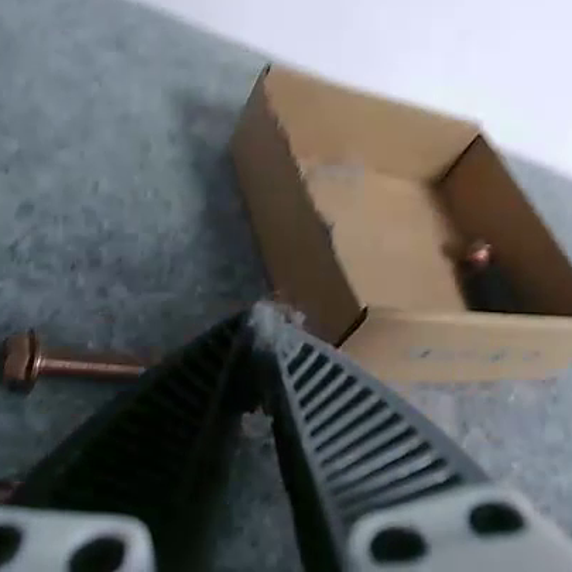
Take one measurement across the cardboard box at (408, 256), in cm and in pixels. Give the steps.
Physical span ≈ 18.5 cm
Endpoints: (280, 68), (493, 379)
Span in pixels = sqrt((493 - 280)^2 + (379 - 68)^2) = 377 px
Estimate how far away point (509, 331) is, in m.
0.268
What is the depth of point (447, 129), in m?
0.387
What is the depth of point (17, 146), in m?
0.276
